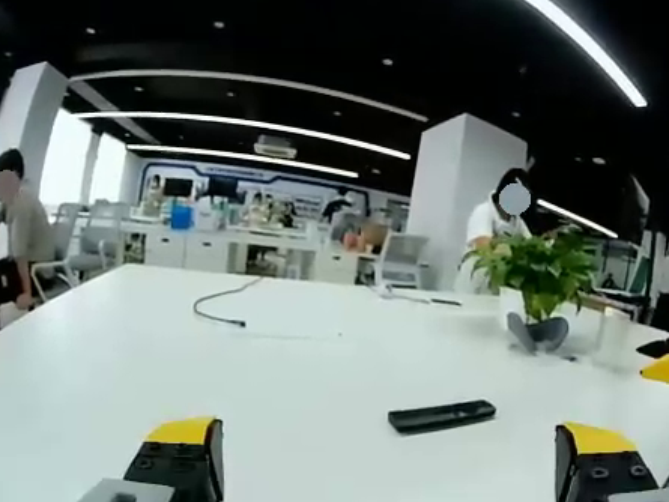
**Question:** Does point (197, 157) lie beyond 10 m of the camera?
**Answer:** no

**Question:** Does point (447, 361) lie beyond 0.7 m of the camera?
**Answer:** no

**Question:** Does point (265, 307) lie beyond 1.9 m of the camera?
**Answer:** no

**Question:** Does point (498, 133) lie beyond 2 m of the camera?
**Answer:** yes

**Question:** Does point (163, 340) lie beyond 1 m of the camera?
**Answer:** no

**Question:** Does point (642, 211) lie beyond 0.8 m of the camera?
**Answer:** yes

